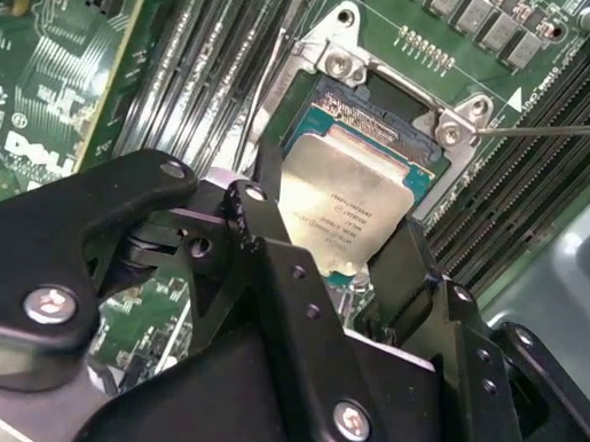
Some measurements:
- For pixel x=71, y=30 and pixel x=156, y=346, whose distance to the camera is larger?
A) pixel x=71, y=30
B) pixel x=156, y=346
- B
- Is pixel x=327, y=47 nearer the camera than pixel x=463, y=215, or is it the reverse?
A) pixel x=327, y=47
B) pixel x=463, y=215
- A
- Which is nearer to us in this shot, pixel x=577, y=9 or pixel x=585, y=188?
A) pixel x=577, y=9
B) pixel x=585, y=188
- A
- What's the distance to pixel x=131, y=229 from the camera position?
A) 0.18 m
B) 0.32 m
C) 0.10 m
- C
